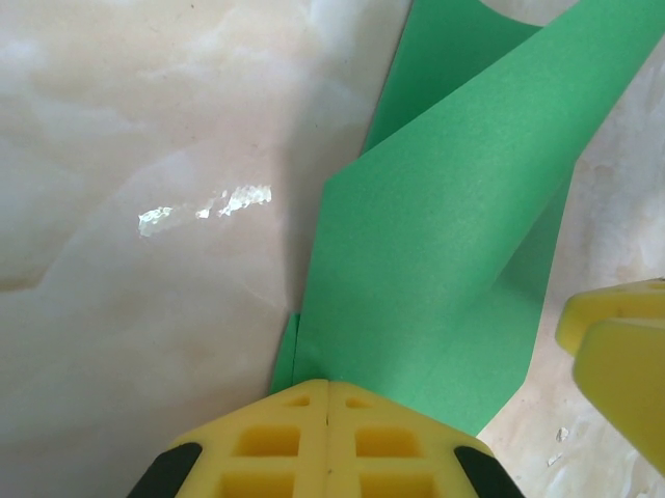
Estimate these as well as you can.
Q: in the end effector's frame, how should the end effector translate to align with the paper located at (x=447, y=228)? Reply in plain English.
For a straight-on approach to the paper located at (x=447, y=228), shift the end effector 1.1 inches to the right and 1.4 inches up.

Along the approach axis only, how far from the fingertips to the paper located at (x=447, y=228)? Reply in plain English.
The forward distance from the fingertips along the gripper's pointing direction to the paper located at (x=447, y=228) is 0.7 inches.

